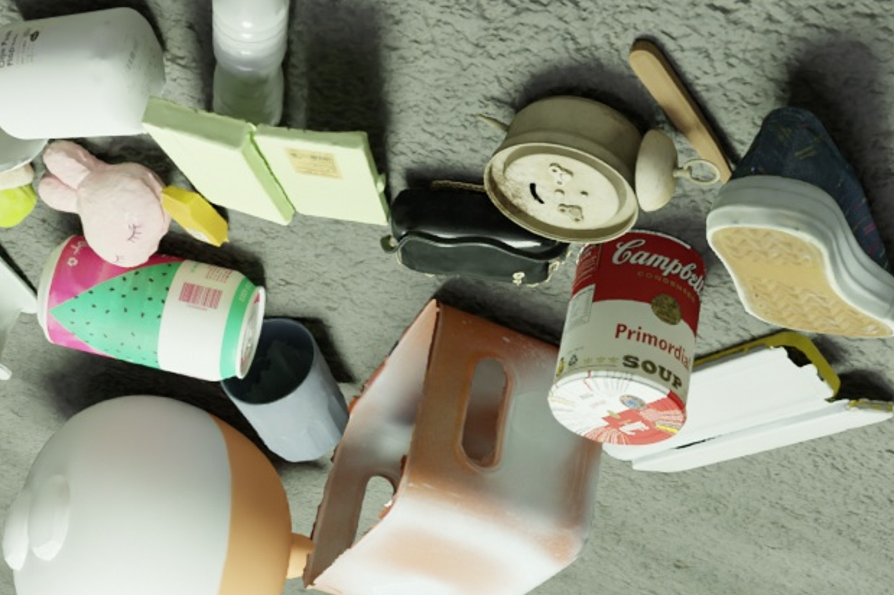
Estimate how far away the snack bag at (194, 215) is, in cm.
95.4
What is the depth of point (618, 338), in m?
0.83
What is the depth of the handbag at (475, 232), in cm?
88.9
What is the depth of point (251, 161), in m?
0.83
